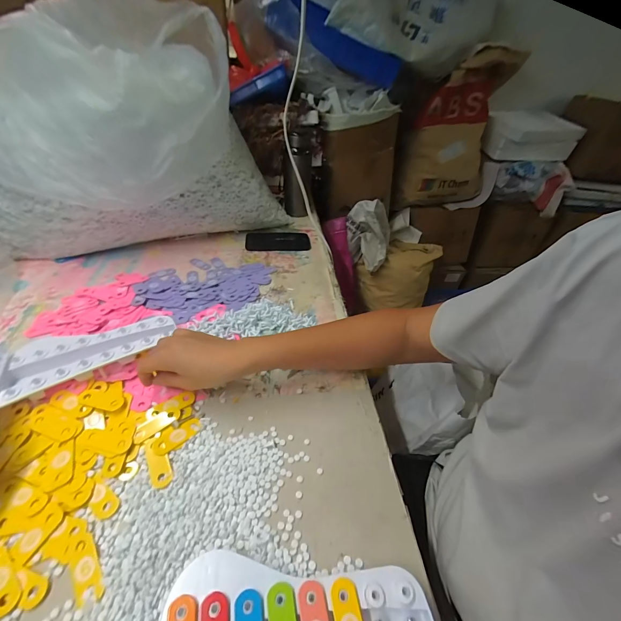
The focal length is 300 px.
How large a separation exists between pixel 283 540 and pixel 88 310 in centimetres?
50.8

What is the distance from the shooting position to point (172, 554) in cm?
30.5

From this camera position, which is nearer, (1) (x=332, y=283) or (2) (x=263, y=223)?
(1) (x=332, y=283)

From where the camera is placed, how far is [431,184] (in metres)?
1.348

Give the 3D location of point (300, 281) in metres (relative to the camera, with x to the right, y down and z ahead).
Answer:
(-0.022, -0.064, 0.670)

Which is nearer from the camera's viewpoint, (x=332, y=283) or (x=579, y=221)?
(x=332, y=283)

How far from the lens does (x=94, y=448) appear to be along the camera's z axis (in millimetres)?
374

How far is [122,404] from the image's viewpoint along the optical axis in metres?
0.413

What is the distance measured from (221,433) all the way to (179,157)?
0.507 m

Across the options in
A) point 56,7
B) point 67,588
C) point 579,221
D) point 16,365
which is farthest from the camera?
point 579,221

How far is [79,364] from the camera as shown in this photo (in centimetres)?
42.5

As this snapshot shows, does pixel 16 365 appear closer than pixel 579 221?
Yes

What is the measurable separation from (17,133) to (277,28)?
73.6 centimetres

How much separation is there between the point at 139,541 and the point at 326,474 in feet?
0.683

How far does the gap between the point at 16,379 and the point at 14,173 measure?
1.111ft

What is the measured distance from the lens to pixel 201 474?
36.2cm

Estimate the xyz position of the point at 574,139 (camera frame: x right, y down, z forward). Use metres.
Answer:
(1.168, -0.757, 1.342)

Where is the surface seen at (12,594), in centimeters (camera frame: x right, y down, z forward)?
(-27.8, 26.5, 28.3)

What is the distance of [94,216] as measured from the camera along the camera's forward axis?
599 mm

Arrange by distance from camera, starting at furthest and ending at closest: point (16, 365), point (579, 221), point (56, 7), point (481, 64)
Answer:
point (579, 221) → point (481, 64) → point (56, 7) → point (16, 365)

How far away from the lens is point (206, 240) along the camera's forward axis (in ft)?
2.583

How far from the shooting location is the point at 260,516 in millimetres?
337

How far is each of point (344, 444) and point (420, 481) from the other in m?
0.158
